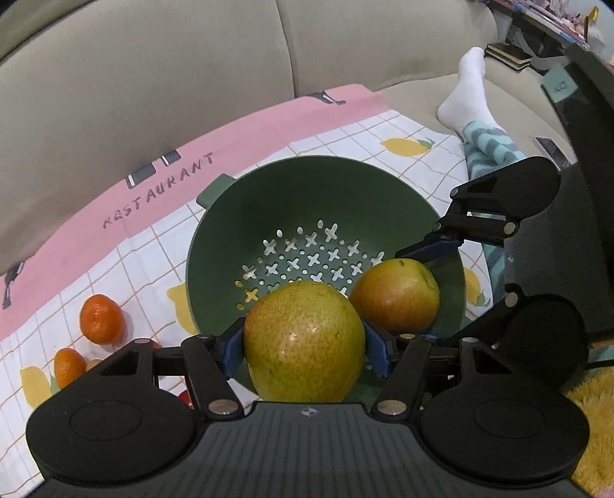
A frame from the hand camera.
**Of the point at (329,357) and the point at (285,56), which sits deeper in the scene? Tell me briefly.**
I think the point at (285,56).

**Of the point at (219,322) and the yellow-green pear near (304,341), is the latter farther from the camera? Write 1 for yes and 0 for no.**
0

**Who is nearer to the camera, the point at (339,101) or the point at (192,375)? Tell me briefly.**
The point at (192,375) is nearer.

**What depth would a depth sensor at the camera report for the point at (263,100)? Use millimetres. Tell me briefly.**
412 millimetres from the camera.

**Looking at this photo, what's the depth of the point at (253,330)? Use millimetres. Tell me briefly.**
119 millimetres or so.

